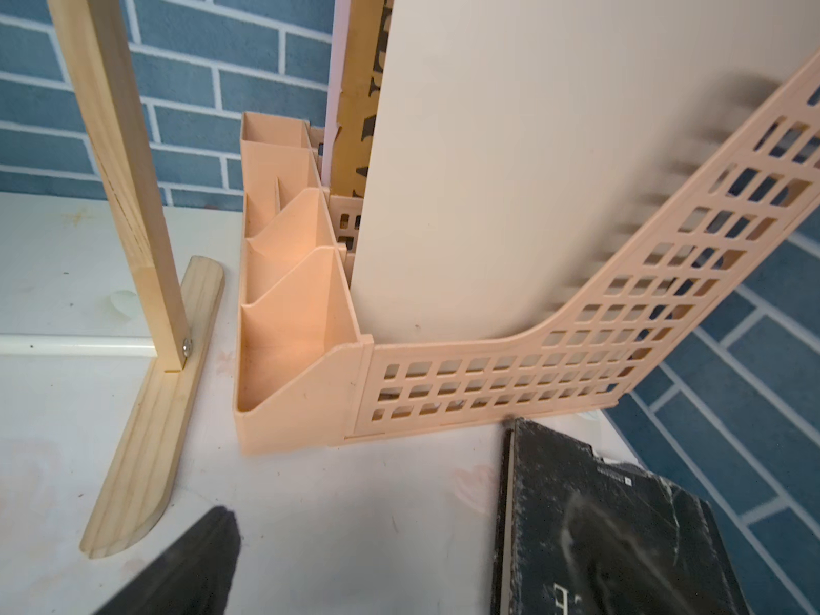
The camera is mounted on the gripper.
Projected onto the approach axis, the distance from the fingertips to the peach file organizer seen at (329, 387) comes to 10 centimeters.
Horizontally, the dark book seen at (609, 543) is offset from the gripper to the right.
The off-center distance of the peach file organizer seen at (329, 387) from the gripper centerline is 4 centimeters left.
